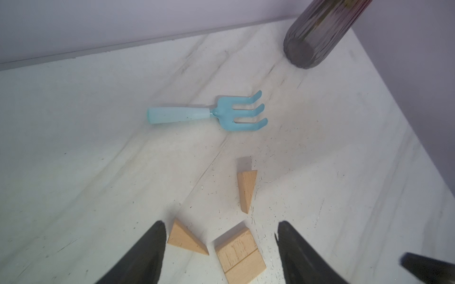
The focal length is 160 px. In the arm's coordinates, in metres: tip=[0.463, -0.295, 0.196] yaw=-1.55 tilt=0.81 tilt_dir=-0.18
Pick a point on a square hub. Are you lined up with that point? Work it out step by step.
Square hub: pixel (239, 253)
Spot straight below the gripper: (201, 209)
Error right in the image: about 0.058 m
Error up in the image: about -0.057 m
Image right, in the arm's axes = (cos(yaw), sin(yaw)) = (cos(-1.55), sin(-1.55)) = (0.021, -1.000)
Image up, in the arm's axes = (-sin(yaw), cos(yaw)) = (1.000, 0.021)
Move = error right * image right + error up * image up = 0.058 * (0.021, -1.000) + (-0.057) * (1.000, 0.021) = (-0.056, -0.059) m
New position = tip + move = (0.463, -0.295) + (-0.056, -0.059) = (0.407, -0.354) m
Distance to move = sqrt((-0.056)^2 + (-0.059)^2) = 0.081 m
Lined up (within 0.02 m)? 0.081 >= 0.02, so no
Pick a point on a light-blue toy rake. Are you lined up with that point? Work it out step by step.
Light-blue toy rake: pixel (209, 114)
Spot straight below the gripper: (201, 209)
Error right in the image: about 0.005 m
Error up in the image: about 0.147 m
Image right, in the arm's axes = (cos(yaw), sin(yaw)) = (cos(-1.55), sin(-1.55)) = (0.021, -1.000)
Image up, in the arm's axes = (-sin(yaw), cos(yaw)) = (1.000, 0.021)
Move = error right * image right + error up * image up = 0.005 * (0.021, -1.000) + 0.147 * (1.000, 0.021) = (0.147, -0.002) m
New position = tip + move = (0.463, -0.295) + (0.147, -0.002) = (0.610, -0.297) m
Distance to move = sqrt(0.147^2 + (-0.002)^2) = 0.147 m
Lined up (within 0.02 m)? 0.147 >= 0.02, so no
